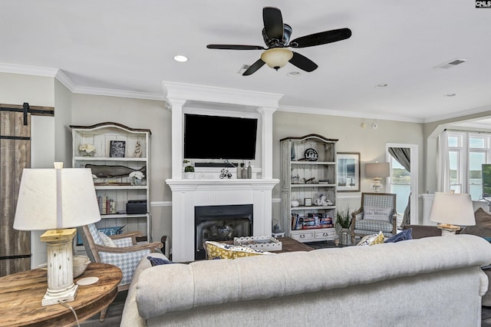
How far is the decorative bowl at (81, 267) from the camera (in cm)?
161.9
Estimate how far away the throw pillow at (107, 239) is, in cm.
253.1
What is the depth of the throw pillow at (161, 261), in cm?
146.6
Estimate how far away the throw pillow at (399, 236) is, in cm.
191.9
